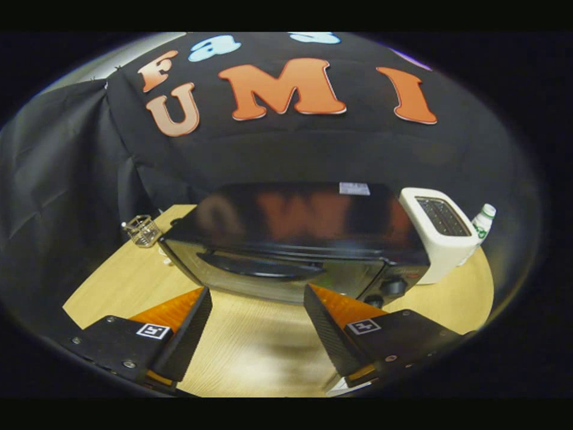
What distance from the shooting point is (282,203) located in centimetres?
32.6

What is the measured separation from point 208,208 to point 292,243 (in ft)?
0.61

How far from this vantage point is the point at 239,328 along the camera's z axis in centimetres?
28.7

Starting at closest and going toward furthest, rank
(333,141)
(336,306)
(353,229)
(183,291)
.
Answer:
(336,306) < (353,229) < (183,291) < (333,141)

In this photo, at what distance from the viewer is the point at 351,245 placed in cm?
22.1

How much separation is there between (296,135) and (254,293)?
0.51 meters

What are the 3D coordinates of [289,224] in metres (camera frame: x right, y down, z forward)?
(0.004, 0.015, 0.269)

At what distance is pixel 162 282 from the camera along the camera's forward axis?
0.39 metres

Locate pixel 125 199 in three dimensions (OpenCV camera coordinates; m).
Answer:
(-0.905, -0.114, 0.836)

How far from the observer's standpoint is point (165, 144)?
0.69 meters

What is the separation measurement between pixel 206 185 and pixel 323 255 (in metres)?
0.74

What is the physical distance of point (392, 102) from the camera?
40.6cm

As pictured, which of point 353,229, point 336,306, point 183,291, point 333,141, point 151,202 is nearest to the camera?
point 336,306

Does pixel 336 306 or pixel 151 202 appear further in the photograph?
pixel 151 202

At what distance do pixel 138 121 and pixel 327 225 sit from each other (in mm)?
963

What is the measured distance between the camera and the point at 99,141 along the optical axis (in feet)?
1.96

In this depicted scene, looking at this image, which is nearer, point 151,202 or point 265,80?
point 265,80

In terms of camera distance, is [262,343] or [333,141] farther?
[333,141]

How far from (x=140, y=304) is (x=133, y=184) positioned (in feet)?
2.86

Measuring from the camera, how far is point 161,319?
0.257ft

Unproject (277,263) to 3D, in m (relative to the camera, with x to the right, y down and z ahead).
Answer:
(-0.009, 0.066, 0.228)

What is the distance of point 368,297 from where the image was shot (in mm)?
250

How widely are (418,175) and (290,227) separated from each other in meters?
0.53
